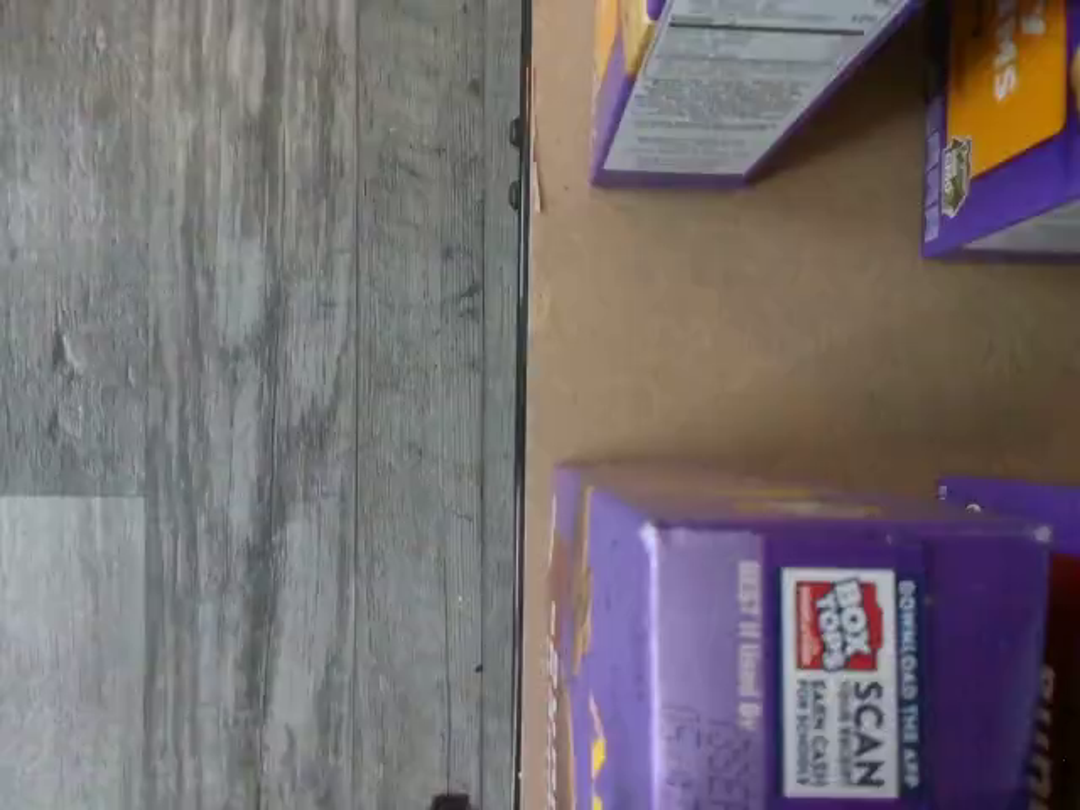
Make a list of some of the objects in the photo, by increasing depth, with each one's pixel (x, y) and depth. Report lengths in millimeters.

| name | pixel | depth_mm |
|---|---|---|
| purple cardboard box | [716, 642] | 113 |
| purple cardboard box | [687, 91] | 224 |
| purple cardboard box | [1003, 134] | 266 |

